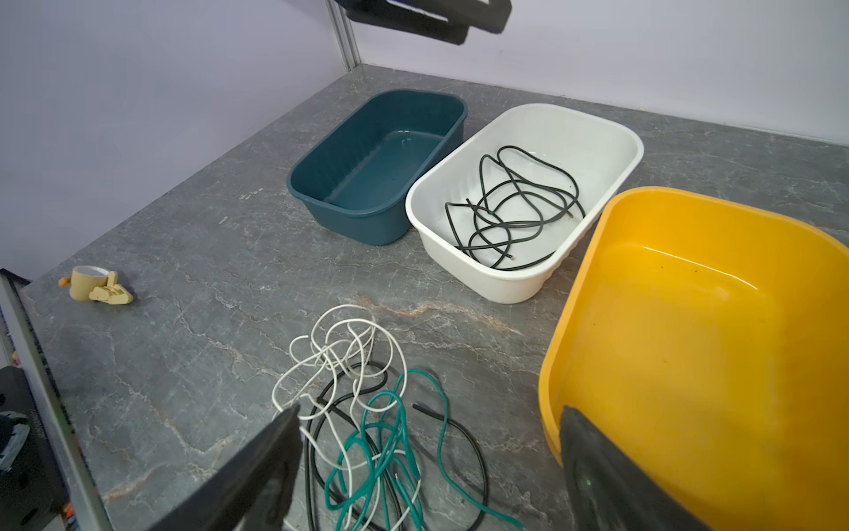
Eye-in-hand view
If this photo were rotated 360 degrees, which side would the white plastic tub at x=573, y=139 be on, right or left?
Right.

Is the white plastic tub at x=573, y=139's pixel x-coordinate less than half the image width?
No.

